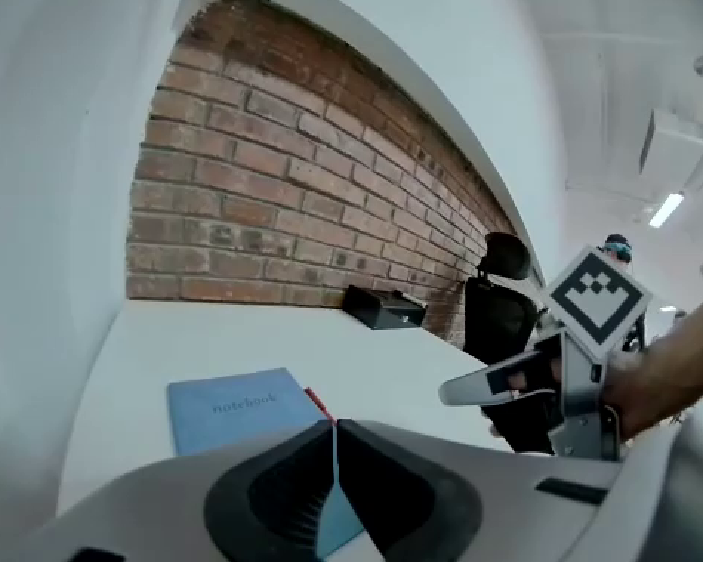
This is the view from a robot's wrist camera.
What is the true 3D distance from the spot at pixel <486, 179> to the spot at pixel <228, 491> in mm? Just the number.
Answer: 1239
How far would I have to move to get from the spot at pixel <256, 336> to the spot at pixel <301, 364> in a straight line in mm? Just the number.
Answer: 104
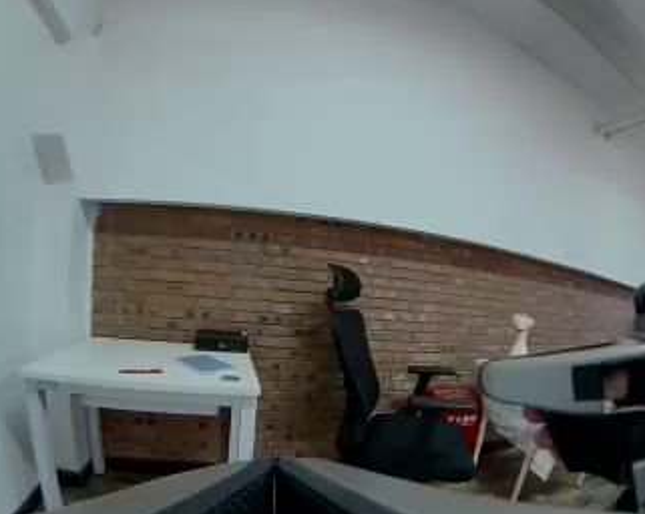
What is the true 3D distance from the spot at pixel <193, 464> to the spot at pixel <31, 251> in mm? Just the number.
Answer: 1347
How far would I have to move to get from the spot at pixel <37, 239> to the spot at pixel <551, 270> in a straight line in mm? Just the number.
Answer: 3251
